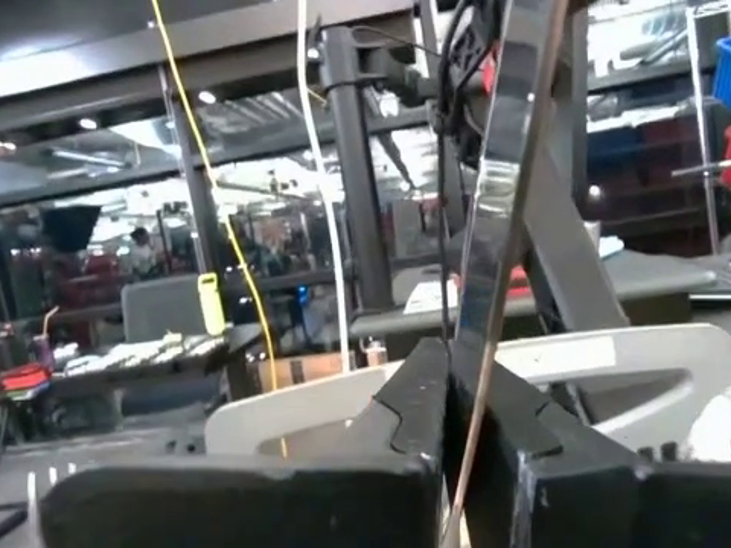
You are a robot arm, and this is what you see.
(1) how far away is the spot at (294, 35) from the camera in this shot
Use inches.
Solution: Approx. 111.3 in.
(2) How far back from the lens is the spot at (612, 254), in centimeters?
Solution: Approx. 81.0 cm.
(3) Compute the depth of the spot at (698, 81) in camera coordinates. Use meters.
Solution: Approx. 1.962 m.
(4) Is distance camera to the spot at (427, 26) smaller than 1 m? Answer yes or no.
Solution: No.
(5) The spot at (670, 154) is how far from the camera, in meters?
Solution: Approx. 2.974 m.
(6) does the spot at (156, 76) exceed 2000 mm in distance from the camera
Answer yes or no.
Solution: Yes.
